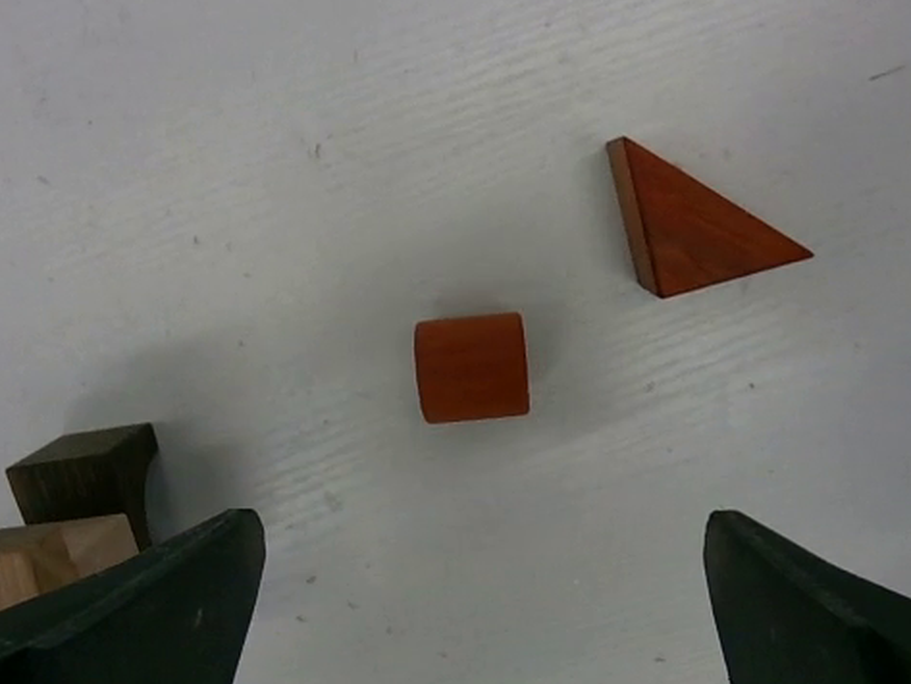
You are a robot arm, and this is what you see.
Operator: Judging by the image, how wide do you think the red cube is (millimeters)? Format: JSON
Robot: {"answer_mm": 29}
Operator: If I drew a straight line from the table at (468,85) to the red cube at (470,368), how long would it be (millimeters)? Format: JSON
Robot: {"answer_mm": 82}
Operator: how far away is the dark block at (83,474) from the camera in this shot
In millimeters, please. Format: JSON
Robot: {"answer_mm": 206}
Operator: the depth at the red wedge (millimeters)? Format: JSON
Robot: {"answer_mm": 191}
